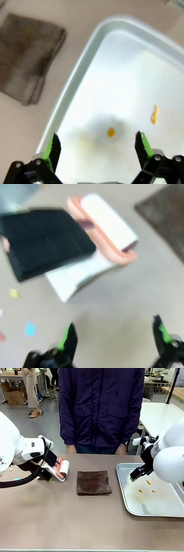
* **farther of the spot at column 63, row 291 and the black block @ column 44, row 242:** the spot at column 63, row 291
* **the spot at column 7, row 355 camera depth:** 9.9 inches
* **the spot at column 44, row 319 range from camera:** 9.6 inches
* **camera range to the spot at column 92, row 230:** 7.1 inches
